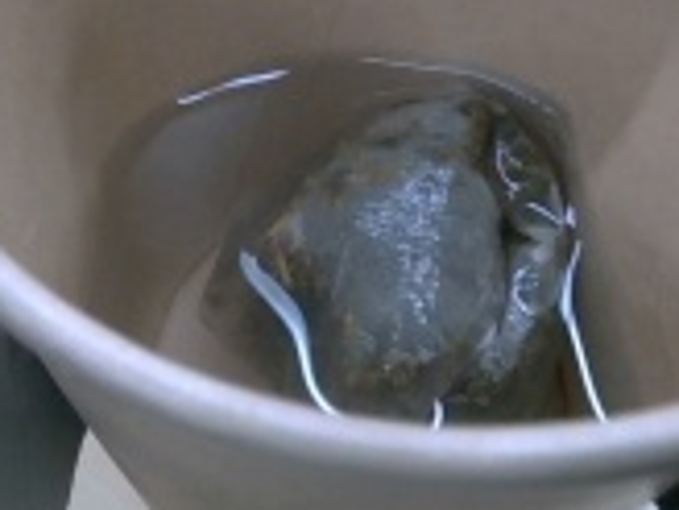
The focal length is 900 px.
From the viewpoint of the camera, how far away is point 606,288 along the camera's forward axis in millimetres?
108

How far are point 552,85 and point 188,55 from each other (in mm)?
45

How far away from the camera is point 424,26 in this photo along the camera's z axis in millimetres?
118

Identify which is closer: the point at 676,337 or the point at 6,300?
the point at 6,300

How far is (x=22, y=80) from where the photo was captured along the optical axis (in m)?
0.079

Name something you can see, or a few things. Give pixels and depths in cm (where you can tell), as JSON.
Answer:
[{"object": "brown paper cup", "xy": [457, 93], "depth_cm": 12.4}, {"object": "wet tea bag", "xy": [416, 255]}]

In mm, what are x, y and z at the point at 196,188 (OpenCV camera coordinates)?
(-20, -10, 127)

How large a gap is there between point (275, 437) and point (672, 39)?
0.066m

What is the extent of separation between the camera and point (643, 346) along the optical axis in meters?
0.100

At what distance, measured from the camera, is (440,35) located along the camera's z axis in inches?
4.65

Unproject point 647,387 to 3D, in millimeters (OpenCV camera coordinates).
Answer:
(32, 13, 98)

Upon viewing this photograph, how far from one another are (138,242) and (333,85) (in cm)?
3.5

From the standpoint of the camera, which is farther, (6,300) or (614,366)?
(614,366)

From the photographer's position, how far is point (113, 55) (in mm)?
94

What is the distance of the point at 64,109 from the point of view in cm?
8.8

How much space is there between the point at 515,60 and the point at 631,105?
2.0 cm

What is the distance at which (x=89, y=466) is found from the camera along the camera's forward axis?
0.164 metres
